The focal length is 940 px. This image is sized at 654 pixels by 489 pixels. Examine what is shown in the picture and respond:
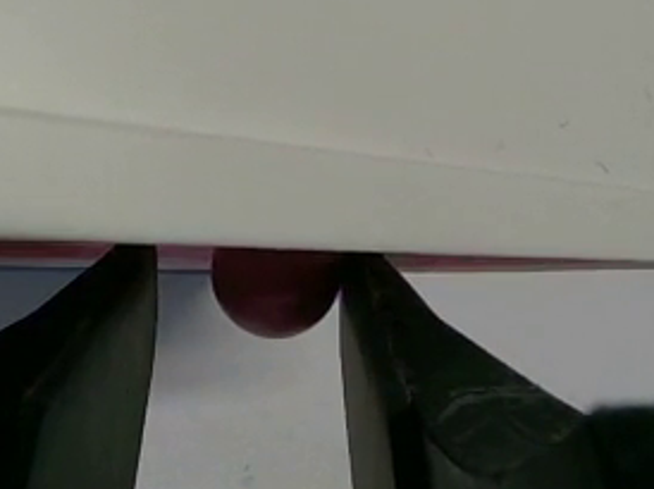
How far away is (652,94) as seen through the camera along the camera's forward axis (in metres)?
0.139

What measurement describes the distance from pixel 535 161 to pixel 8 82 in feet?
0.224

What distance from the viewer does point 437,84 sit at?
0.340 feet

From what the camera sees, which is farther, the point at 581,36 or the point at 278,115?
the point at 581,36

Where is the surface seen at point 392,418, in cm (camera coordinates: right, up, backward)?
(0.6, -1.5, -8.4)

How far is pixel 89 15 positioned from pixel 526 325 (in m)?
0.318

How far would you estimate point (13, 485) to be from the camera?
76 mm

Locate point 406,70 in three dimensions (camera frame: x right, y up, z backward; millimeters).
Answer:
(9, 19, -100)

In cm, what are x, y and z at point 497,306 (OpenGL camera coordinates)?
(6.5, -2.3, -36.9)

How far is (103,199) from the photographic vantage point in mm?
79

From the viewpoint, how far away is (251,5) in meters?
0.096

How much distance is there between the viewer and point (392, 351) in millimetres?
98

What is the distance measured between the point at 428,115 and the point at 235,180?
0.025 meters

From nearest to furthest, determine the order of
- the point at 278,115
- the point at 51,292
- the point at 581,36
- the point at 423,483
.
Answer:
the point at 423,483
the point at 278,115
the point at 581,36
the point at 51,292

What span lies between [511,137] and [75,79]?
58mm

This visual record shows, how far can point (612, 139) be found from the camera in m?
0.130

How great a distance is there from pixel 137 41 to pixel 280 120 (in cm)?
1.6

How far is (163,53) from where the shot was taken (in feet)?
0.290

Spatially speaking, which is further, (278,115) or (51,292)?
(51,292)

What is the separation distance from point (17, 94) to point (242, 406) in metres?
0.223

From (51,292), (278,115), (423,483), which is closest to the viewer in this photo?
(423,483)

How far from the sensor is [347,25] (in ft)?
0.340
